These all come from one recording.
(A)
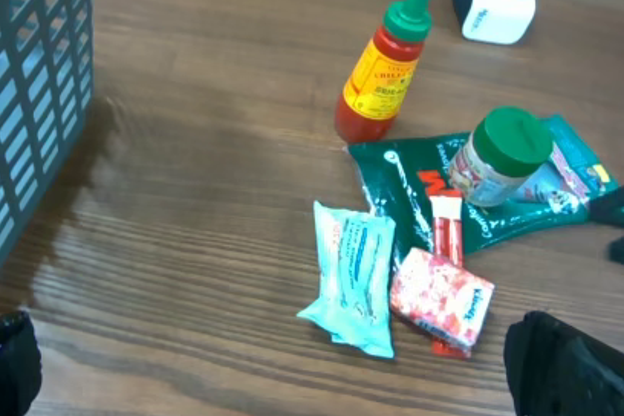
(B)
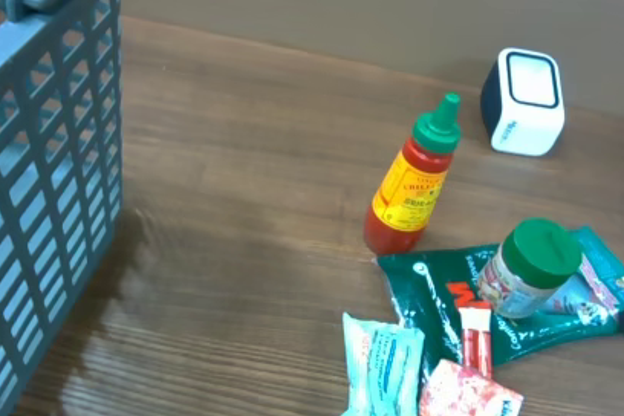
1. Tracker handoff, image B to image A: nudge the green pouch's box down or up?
up
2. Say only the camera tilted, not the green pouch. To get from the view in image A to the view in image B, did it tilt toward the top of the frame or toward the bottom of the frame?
toward the top of the frame
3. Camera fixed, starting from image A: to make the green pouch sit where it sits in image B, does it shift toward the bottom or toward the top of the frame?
toward the bottom
